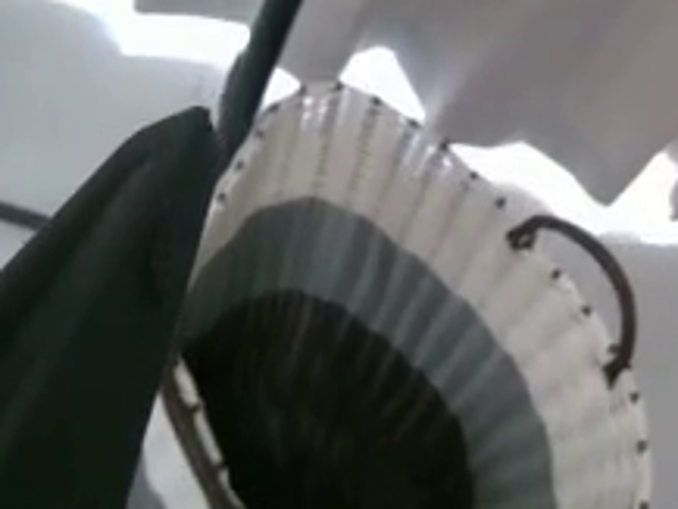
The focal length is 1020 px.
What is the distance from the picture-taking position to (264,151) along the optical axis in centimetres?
83.7

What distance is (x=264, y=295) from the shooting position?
1069mm

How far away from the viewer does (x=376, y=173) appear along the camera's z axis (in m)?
0.92

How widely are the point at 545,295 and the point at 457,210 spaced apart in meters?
0.11

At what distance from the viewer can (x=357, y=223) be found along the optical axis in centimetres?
97.2

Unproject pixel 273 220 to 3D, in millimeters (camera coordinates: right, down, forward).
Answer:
(-58, -35, 969)

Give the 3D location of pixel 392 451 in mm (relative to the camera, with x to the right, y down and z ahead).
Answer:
(60, 205, 1097)

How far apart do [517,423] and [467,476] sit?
0.370 ft

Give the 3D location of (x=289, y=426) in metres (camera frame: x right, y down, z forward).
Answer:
(-0.049, 0.181, 1.133)

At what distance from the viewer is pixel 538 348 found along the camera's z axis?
877mm

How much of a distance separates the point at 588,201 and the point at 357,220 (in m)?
0.59

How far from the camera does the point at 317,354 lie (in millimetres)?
1108

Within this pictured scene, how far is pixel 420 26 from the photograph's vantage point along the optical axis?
1317 millimetres

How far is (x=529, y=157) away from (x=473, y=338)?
1.863ft

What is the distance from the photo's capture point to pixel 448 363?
3.315 feet

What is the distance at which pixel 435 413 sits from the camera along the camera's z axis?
41.56 inches
